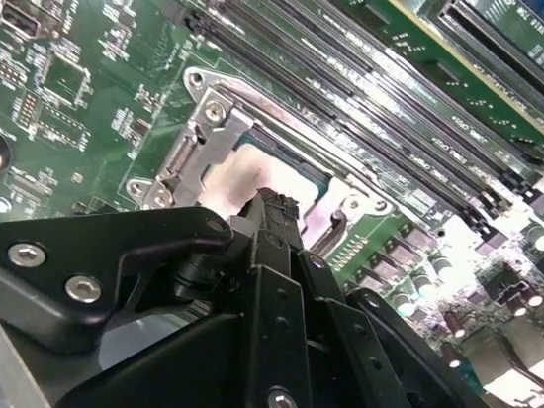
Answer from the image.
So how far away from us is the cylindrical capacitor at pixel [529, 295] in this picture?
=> 17.7 centimeters
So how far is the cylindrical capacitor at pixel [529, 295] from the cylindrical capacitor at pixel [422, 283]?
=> 4.7 centimeters
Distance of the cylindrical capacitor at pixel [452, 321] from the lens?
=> 19.5 centimeters
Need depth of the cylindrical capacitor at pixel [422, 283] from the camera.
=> 18.4 centimeters
